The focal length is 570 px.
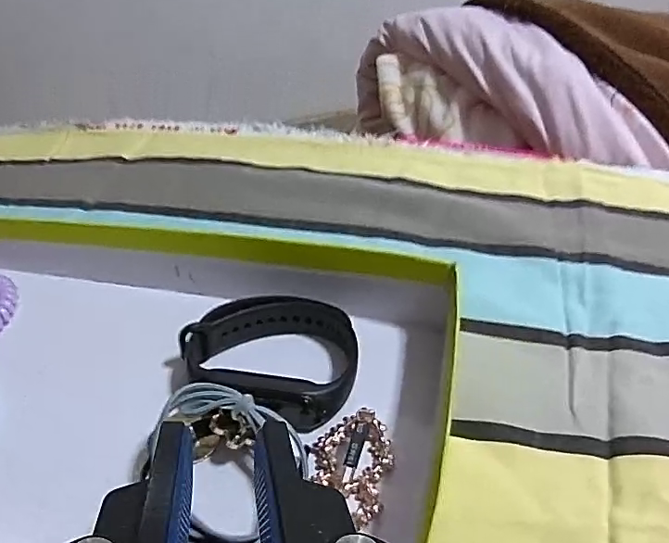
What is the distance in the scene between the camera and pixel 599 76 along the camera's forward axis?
1.574 feet

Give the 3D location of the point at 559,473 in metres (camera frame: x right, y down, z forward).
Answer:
(0.081, 0.068, 0.180)

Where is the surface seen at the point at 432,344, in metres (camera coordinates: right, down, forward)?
(0.039, 0.028, 0.222)

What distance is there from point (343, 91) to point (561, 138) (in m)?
0.973

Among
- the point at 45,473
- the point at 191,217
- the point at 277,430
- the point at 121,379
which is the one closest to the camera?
the point at 277,430

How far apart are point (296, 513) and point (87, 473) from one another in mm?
126

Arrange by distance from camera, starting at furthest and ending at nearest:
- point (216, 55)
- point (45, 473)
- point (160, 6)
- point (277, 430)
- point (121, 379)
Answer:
point (216, 55) > point (160, 6) > point (121, 379) > point (45, 473) > point (277, 430)

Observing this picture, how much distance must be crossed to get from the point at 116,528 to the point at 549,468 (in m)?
0.153

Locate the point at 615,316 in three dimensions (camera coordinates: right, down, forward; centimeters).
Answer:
(12.7, 1.8, 23.4)

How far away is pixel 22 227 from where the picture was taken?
255mm

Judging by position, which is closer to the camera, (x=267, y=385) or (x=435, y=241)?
(x=267, y=385)

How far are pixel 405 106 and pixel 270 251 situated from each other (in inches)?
16.61

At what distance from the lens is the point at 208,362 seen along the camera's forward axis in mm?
218

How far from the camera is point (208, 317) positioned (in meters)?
0.213

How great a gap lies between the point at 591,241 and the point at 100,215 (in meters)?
0.274

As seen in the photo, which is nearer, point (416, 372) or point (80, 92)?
point (416, 372)

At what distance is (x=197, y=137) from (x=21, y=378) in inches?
8.54

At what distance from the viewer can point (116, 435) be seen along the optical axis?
7.61 inches

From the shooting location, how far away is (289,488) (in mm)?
95

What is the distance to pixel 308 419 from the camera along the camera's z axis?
0.191 m

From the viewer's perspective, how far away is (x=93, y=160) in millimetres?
362

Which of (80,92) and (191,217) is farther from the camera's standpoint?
(80,92)

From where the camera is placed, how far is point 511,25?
1.801ft
